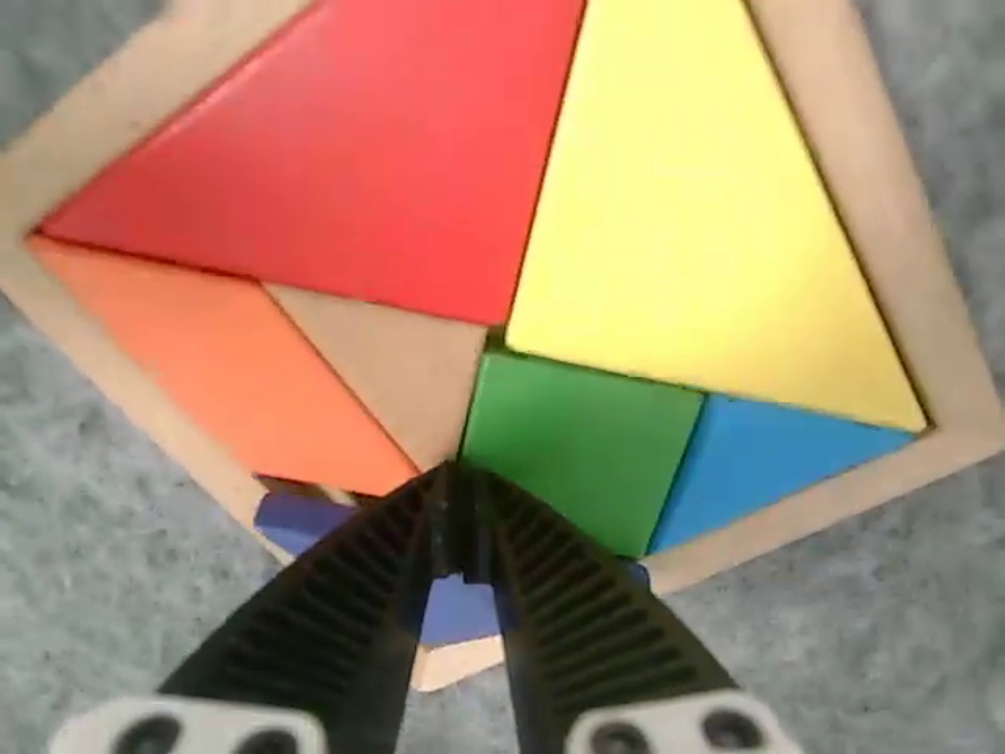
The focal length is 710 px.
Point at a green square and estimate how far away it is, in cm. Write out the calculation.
Location: (581, 448)
Endpoints: (467, 431), (674, 476)
Size in pixels = sqrt((674 - 467)^2 + (476 - 431)^2) = 212 px
Physical size ≈ 3.7 cm
Depth = focal length * physical size / size in pixels = 710 * 3.7 / 212 = 12.4 cm
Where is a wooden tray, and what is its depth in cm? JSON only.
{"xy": [895, 236], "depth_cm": 10.4}
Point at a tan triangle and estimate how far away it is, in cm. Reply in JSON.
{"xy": [393, 354], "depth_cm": 11.6}
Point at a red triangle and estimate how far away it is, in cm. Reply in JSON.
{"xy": [347, 157], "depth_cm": 10.2}
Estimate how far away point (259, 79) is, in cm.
9.8
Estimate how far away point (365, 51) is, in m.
0.096
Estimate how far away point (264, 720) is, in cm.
7.2
